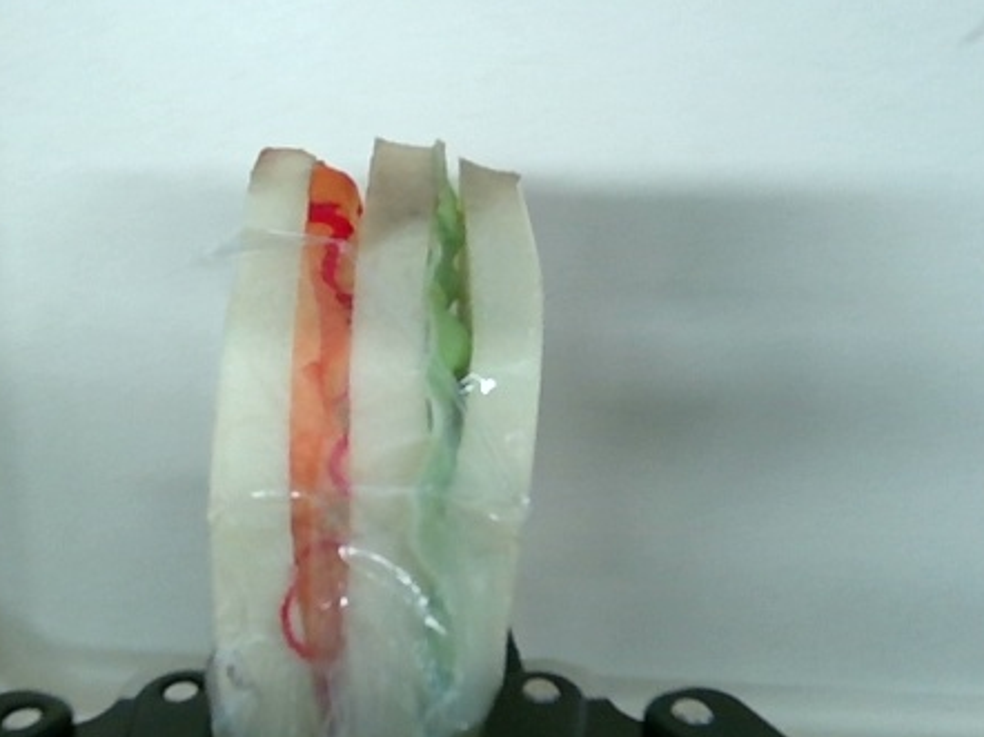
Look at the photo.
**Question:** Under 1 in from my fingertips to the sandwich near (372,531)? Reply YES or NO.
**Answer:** NO

